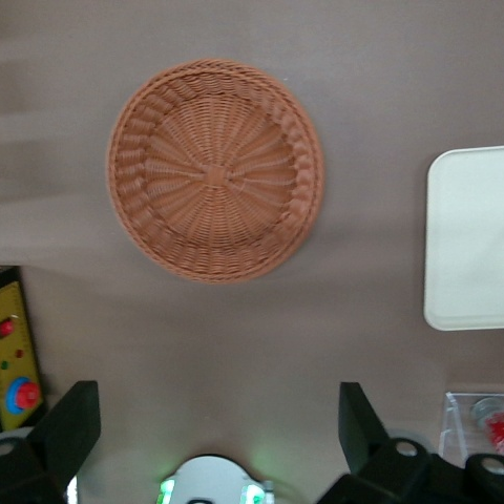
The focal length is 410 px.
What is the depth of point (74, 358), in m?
0.708
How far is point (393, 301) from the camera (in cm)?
62.0
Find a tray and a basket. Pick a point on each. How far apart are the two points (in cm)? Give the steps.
Tray: pixel (486, 237), depth ~ 57.6 cm
Basket: pixel (216, 170), depth ~ 57.6 cm
Offset across the image ~ 39.5 cm
Depth offset = 57.6 - 57.6 = 0.0 cm
Straight-line distance = sqrt(offset across the image**2 + depth offset**2) = sqrt(39.5**2 + 0.0**2) = 39.5 cm
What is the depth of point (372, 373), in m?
0.657
